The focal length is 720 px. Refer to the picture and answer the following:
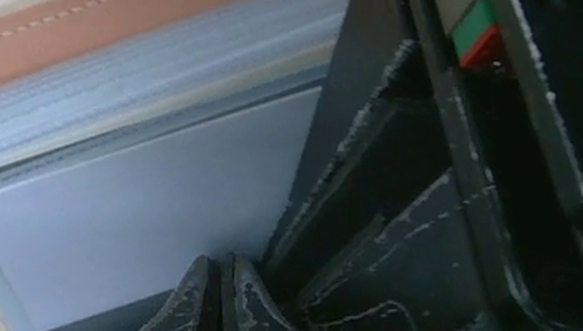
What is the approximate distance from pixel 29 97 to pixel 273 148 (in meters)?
0.047

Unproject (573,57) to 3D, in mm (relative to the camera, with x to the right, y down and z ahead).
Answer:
(27, -10, 71)

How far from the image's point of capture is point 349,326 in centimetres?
10.6

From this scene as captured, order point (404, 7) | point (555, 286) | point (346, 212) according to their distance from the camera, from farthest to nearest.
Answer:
1. point (346, 212)
2. point (404, 7)
3. point (555, 286)

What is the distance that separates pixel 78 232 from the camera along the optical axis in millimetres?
138

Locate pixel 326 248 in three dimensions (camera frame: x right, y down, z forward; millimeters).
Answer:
(6, 15, 131)

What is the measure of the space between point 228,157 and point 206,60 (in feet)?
0.063

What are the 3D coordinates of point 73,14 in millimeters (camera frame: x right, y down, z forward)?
(-43, -30, 139)

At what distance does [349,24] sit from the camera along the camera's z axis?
0.367 feet

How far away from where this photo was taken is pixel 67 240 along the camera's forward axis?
138mm

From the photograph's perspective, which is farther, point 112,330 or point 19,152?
point 112,330

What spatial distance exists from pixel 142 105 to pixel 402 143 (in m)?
0.051

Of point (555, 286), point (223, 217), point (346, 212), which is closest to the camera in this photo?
point (555, 286)

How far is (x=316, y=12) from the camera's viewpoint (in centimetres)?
13.5

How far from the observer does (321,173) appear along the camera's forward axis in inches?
4.78

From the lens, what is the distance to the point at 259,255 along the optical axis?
0.151 metres

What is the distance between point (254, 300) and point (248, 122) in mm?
38

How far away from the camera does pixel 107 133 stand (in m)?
0.132

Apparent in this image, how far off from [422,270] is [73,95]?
0.250 feet

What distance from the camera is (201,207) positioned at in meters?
0.142

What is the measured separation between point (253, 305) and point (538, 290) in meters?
0.051

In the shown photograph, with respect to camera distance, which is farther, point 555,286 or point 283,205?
point 283,205

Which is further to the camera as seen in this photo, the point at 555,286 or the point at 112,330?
the point at 112,330
